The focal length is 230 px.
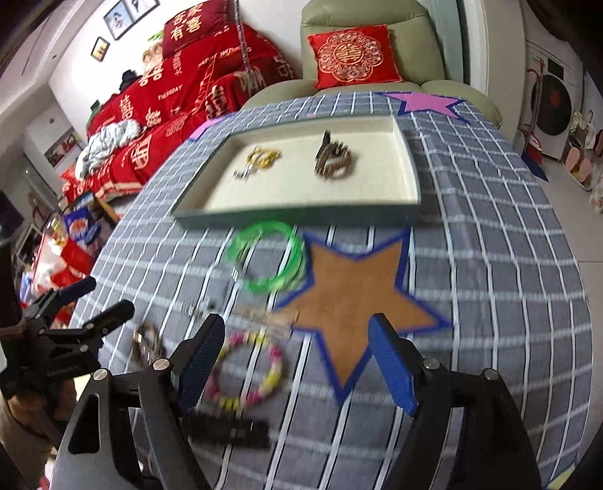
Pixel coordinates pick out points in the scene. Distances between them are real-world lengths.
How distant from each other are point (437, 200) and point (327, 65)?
100.5cm

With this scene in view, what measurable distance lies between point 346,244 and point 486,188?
7.98 inches

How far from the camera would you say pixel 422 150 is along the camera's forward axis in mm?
265

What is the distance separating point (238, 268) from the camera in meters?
0.226

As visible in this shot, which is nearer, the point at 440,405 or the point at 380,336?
the point at 440,405

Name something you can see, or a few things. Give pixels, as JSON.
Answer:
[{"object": "bead bracelet", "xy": [247, 371]}]

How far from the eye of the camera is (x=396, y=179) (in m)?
0.244

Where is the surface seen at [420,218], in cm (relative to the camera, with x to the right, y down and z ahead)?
(12.6, -4.0, 20.7)

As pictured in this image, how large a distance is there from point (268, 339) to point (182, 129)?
1.309 metres

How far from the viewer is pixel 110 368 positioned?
0.644ft

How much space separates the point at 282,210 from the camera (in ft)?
0.719

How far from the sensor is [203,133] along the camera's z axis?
1.727 ft

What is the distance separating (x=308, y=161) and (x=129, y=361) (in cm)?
34.3

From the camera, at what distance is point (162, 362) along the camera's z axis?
0.071 m

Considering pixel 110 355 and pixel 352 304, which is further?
pixel 110 355

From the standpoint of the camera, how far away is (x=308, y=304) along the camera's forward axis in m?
0.190

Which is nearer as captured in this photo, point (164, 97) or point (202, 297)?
point (202, 297)

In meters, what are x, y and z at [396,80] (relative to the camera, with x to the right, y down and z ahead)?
(0.442, -0.779, 0.723)
